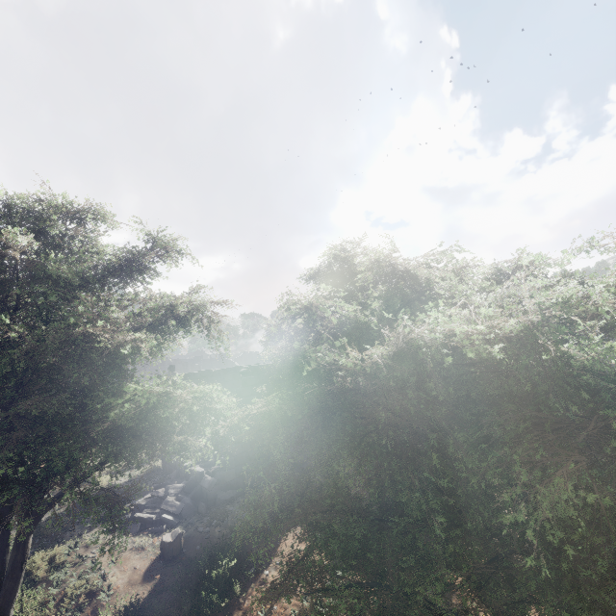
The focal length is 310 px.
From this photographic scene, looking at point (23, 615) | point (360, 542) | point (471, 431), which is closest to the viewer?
point (471, 431)

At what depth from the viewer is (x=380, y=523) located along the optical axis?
184 inches

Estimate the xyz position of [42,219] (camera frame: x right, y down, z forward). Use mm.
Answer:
(-5283, -1755, 6137)

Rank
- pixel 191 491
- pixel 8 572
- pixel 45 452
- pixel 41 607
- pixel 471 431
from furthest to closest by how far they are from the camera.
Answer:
pixel 191 491 → pixel 41 607 → pixel 8 572 → pixel 45 452 → pixel 471 431

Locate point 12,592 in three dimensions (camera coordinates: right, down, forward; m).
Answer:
(-5.77, 5.54, 6.00)

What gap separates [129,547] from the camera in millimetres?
9117

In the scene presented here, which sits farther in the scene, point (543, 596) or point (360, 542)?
point (360, 542)

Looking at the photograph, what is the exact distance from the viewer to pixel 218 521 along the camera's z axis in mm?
9875

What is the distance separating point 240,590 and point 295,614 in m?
1.70

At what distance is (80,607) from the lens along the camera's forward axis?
704 centimetres

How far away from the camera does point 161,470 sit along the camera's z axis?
14883 mm

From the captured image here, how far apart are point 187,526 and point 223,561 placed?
3.39 m

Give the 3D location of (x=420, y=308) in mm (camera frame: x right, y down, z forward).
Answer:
(1667, 7, 4578)

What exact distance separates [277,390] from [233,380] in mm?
11590

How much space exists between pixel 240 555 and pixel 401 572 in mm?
6453

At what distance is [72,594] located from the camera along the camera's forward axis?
287 inches

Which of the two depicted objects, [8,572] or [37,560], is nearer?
[8,572]

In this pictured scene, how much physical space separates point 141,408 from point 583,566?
222 inches

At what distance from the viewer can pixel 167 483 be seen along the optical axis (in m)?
12.0

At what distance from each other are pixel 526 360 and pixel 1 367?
6359 millimetres

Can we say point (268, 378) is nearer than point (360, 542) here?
No

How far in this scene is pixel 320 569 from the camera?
3.93 m

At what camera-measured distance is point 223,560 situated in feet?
25.3
